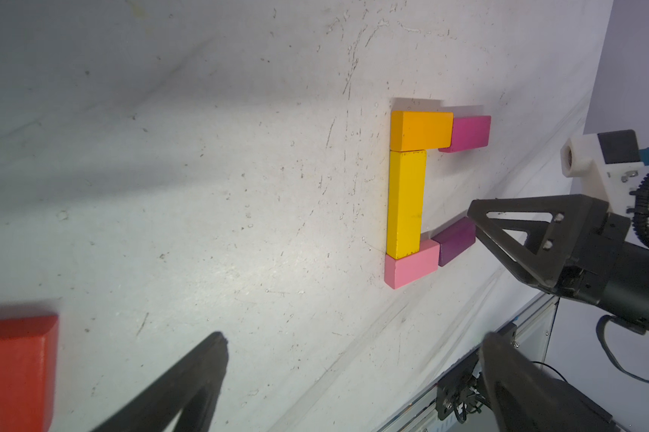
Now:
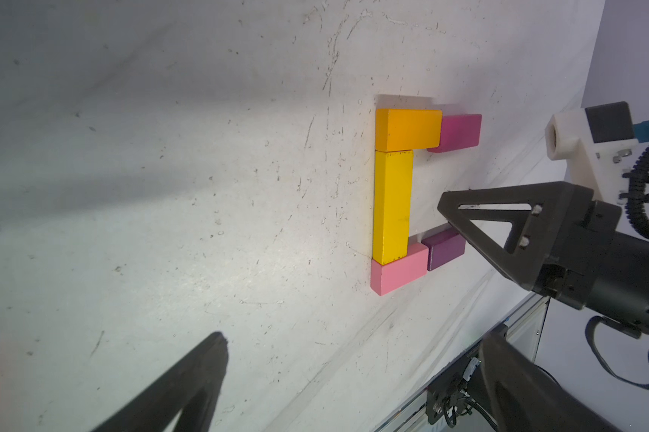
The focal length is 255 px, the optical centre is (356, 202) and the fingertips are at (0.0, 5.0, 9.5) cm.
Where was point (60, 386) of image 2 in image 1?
[111, 361]
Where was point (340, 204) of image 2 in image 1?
[357, 200]
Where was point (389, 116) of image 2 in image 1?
[403, 118]
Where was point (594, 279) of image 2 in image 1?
[606, 281]
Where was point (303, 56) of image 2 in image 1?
[326, 63]
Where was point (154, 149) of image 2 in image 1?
[195, 149]
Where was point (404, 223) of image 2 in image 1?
[416, 219]
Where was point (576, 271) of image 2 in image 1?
[592, 271]
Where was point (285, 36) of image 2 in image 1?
[310, 45]
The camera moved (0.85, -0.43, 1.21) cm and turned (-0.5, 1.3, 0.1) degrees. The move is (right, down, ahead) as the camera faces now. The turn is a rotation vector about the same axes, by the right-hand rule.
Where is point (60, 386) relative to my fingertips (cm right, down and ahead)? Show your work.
Match in image 1: (111, 361)
Lens distortion: small
Corrected for the turn = (111, 361) rotated by (0.5, -1.3, -0.1) degrees = (101, 362)
Shift in x = 101 - 60 = 41 px
Pixels from centre = 101 - 356 = -255 px
Depth = (focal length * move right - pixels from centre * move ahead) / shift = (255 * 0.85 - (-255) * 1.21) / 41 = (216.75 - (-308.55)) / 41 = 525.3 / 41 = 12.8 cm
Right of the camera: about -14.9 cm
Down from the camera: about 8.7 cm
From the fingertips = (right, down, depth) - fingertips = (-14.9, 8.7, 12.8) - (0.0, 5.0, 9.5) = (-14.9, 3.7, 3.3) cm
If I closed now, would that point be between the fingertips? no
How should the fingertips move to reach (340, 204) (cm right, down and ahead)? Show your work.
Match in image 1: (357, 200)
Lens distortion: small
Corrected for the turn = (357, 200) rotated by (0.5, -1.3, -0.1) degrees = (351, 198)
Shift in x = 351 - 340 = 11 px
Pixels from centre = 351 - 356 = -5 px
Depth = (focal length * move right - pixels from centre * move ahead) / shift = (255 * 0.85 - (-5) * 1.21) / 11 = (216.75 - (-6.05)) / 11 = 222.8 / 11 = 20.3 cm
Right of the camera = (x - centre x) * depth / focal length = (340 - 356) * 20.3 / 255 = -1.3 cm
Down from the camera = (y - centre y) * depth / focal length = (204 - 202) * 20.3 / 255 = 0.2 cm
From the fingertips = (right, down, depth) - fingertips = (-1.3, 0.2, 20.3) - (0.0, 5.0, 9.5) = (-1.3, -4.8, 10.8) cm
If I closed now, would that point be between the fingertips? no
